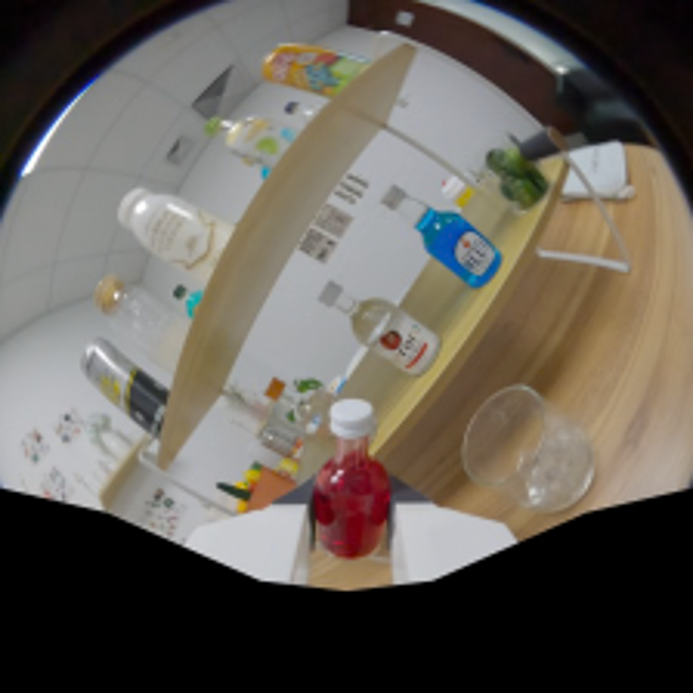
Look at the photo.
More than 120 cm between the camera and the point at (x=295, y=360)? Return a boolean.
true
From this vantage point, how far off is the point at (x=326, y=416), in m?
0.211 m
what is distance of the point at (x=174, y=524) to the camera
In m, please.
0.667 m
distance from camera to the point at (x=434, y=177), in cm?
168.3 cm
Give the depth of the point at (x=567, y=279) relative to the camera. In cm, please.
26.6 cm
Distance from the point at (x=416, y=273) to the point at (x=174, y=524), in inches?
82.2 in
